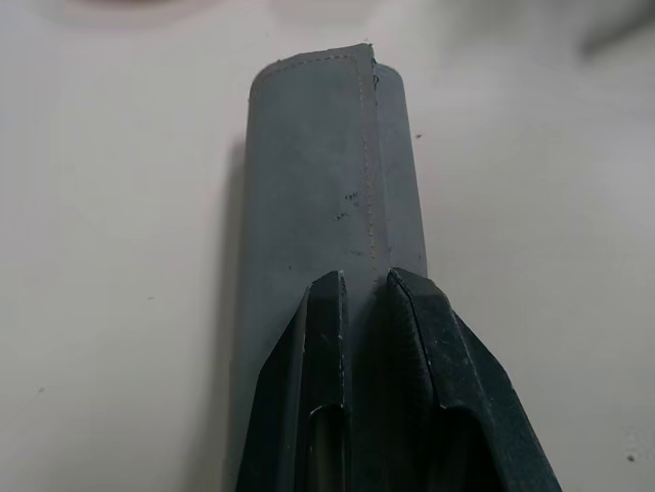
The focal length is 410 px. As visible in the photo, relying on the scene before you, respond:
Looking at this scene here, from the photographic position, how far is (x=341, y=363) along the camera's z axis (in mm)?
64

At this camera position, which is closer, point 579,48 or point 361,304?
point 361,304

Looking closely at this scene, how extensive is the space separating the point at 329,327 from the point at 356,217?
0.139ft

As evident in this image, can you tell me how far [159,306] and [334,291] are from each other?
0.085m

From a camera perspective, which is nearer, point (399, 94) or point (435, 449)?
point (435, 449)

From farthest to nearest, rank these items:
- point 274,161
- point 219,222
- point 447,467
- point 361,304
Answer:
1. point 219,222
2. point 274,161
3. point 361,304
4. point 447,467

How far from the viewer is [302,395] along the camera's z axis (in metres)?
0.061

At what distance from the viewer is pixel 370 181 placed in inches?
4.37

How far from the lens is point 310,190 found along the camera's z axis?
112mm

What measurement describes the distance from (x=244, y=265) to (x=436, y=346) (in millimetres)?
65

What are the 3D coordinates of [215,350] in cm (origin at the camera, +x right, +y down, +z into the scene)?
(-3.7, 3.3, 13.1)

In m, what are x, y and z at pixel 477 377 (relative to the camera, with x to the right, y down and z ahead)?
(0.023, 0.020, 0.062)

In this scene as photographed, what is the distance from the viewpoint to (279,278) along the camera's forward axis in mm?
105

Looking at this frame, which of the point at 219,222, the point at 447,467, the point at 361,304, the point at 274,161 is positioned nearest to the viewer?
the point at 447,467

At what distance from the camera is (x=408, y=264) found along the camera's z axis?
10.5cm

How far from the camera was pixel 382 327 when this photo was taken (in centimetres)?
9.2

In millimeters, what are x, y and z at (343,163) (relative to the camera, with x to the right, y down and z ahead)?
(4, -24, 113)

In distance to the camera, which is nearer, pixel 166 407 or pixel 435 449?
pixel 435 449

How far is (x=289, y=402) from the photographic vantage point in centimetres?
6.1

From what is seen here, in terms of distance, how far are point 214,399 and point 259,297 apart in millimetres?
42

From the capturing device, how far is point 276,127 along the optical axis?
12.6cm

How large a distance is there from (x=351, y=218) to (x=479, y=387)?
57 mm

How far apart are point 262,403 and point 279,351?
1.0cm
